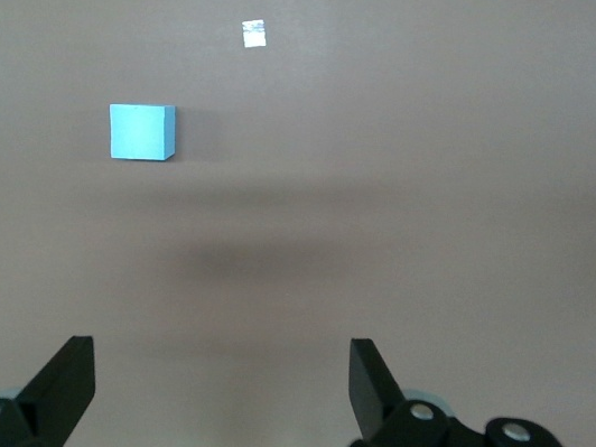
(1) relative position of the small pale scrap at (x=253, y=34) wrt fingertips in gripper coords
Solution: 0.013 meters to the right, then 0.207 meters up, then 0.369 meters forward
